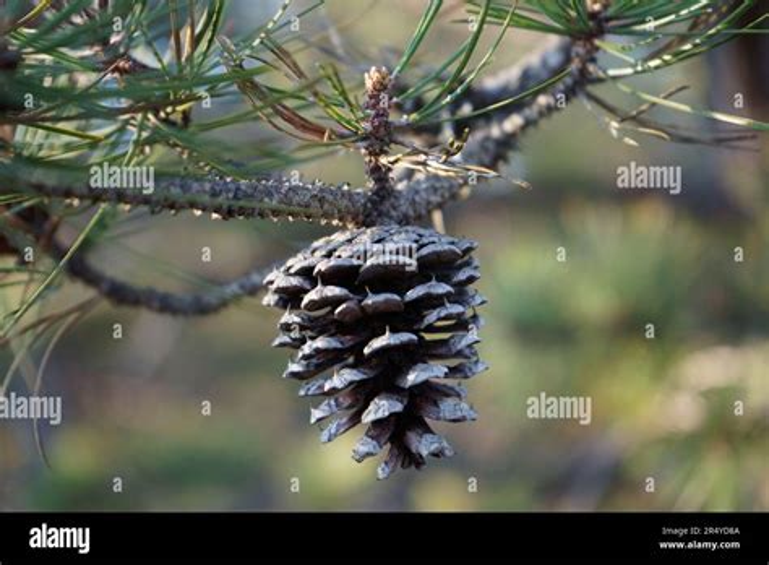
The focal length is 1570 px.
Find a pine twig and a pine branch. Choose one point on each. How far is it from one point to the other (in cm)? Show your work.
Pine twig: at (161, 296), depth ≈ 59.5 cm
Pine branch: at (229, 198), depth ≈ 43.0 cm
Gap across the image ≈ 5.1 cm
Depth gap = 59.5 − 43.0 = 16.5 cm
Total distance = √(gap across the image² + depth gap²) = √(5.1² + 16.5²) = 17.3 cm
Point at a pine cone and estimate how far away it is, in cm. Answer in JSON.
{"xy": [383, 336], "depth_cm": 44.9}
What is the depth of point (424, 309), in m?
0.463
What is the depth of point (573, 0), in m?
0.505
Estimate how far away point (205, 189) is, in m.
0.431
